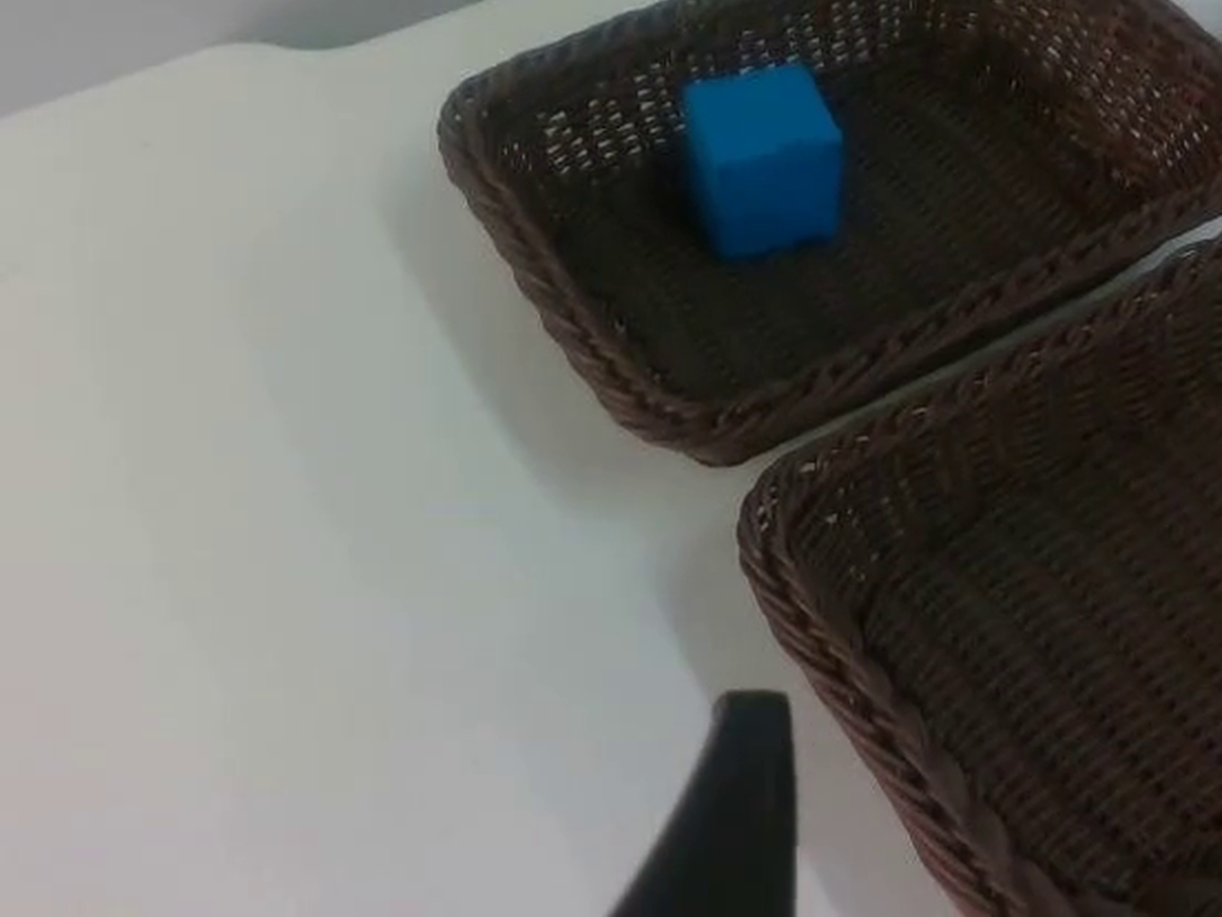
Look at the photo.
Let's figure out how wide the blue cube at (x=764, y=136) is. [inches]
My estimate is 2.2 inches.
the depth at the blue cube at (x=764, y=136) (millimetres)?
Around 507 millimetres.
